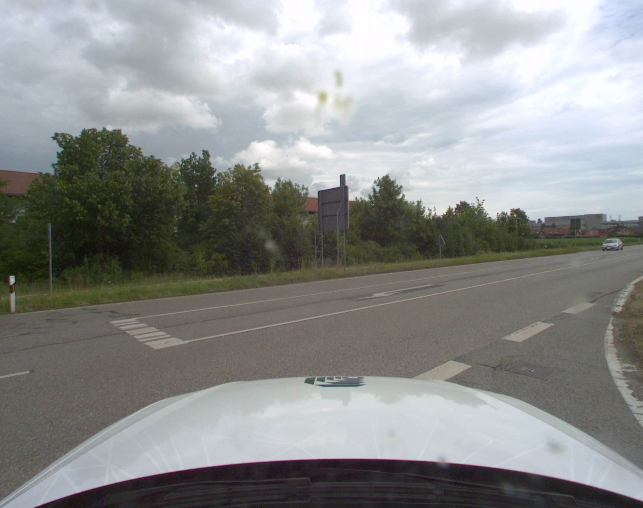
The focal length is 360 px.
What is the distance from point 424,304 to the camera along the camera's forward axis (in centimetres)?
905

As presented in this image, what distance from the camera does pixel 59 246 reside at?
18048 mm

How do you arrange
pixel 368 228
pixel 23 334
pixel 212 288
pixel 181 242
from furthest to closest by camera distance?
pixel 368 228
pixel 181 242
pixel 212 288
pixel 23 334

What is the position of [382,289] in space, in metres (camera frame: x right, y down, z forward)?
(2.13, 1.22, 12.66)

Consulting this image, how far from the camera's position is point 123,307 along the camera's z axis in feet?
35.8

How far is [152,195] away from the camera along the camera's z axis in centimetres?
1978

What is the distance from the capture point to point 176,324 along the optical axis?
7731 mm

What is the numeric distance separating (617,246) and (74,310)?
5680 cm

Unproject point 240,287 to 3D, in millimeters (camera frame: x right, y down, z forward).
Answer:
(-3240, 1308, 14773)

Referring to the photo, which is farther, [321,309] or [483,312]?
[321,309]

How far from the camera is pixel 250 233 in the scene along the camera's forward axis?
78.3ft

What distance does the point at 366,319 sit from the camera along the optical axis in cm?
750

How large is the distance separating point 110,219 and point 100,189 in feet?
11.6

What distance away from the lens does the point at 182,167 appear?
2849 cm

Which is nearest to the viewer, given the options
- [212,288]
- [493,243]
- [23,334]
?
[23,334]

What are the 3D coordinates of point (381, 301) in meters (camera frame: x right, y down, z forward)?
(1.64, 1.27, 9.85)

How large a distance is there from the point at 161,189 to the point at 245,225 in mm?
5744

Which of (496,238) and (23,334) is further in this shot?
(496,238)

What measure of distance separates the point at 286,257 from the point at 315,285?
1038 centimetres

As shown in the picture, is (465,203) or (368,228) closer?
(368,228)

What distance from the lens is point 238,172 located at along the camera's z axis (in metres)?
24.5

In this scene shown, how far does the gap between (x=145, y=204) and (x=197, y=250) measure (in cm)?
518

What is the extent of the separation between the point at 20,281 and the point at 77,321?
157 cm
